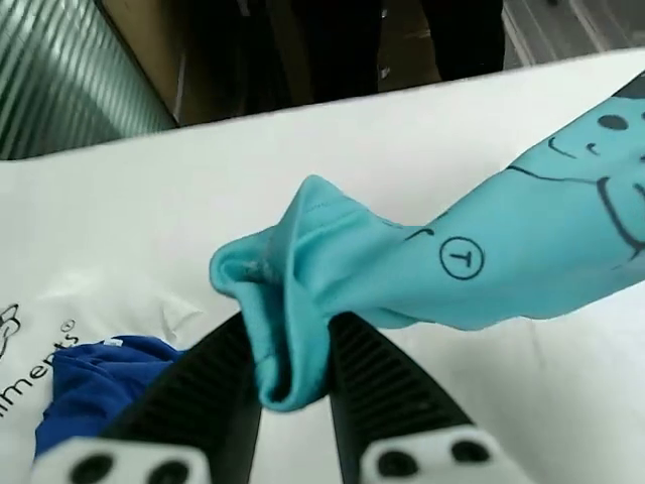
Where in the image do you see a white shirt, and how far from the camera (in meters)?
(60, 333), 0.438 meters

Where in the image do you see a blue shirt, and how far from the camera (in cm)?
(91,388), 32.2 cm

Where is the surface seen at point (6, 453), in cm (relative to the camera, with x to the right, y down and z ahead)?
(-26.1, 17.5, 37.4)

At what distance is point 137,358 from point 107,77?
947mm

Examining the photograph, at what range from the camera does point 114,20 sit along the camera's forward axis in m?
1.12

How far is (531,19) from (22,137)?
1689mm

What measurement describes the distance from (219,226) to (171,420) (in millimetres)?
418

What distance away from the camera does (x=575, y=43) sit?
1.57 m

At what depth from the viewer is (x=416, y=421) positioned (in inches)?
3.31

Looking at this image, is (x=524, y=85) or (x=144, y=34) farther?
(x=144, y=34)

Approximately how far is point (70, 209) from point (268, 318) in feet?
1.69

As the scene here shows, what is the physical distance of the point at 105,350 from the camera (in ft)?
1.20

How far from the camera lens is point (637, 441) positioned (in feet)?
1.08

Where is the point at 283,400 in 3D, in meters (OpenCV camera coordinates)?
(-0.009, 0.037, 0.107)

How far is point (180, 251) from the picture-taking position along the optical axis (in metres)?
0.48

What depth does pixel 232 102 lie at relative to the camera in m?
1.66

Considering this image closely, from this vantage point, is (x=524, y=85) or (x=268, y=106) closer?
(x=524, y=85)

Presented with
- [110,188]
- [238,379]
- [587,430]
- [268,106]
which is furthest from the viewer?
[268,106]

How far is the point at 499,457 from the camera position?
0.237ft
